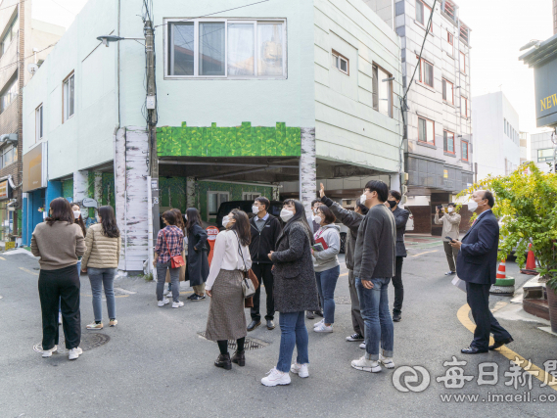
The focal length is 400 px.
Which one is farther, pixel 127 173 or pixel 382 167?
pixel 382 167

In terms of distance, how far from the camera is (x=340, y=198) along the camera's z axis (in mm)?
25046

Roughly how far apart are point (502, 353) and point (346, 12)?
449 inches

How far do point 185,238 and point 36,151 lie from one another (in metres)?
14.6

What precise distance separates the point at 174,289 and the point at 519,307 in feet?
19.4

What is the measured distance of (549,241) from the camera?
5016 millimetres

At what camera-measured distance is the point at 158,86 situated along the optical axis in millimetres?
10590

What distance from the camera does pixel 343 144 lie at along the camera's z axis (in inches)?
484

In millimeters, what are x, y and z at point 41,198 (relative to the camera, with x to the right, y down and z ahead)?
(-12547, -570, 21110)

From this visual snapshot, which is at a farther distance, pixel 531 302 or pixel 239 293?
pixel 531 302

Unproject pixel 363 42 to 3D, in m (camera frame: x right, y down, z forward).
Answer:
(2.93, -5.73, 13.76)

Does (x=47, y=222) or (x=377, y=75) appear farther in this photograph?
(x=377, y=75)

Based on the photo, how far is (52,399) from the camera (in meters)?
3.63

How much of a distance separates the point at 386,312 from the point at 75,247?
3.62 metres

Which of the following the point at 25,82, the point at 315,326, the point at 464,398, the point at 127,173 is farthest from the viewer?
the point at 25,82

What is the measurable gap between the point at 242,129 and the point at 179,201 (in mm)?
6554

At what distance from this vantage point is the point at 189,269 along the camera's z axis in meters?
7.56

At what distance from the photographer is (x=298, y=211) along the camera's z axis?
436cm

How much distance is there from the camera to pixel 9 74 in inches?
966

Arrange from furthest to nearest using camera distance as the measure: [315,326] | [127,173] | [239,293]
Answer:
[127,173]
[315,326]
[239,293]

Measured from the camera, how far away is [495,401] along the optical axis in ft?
11.4

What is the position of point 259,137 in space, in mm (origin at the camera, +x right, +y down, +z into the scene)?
(-498, -1912, 10686)

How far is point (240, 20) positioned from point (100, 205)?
7.86 meters
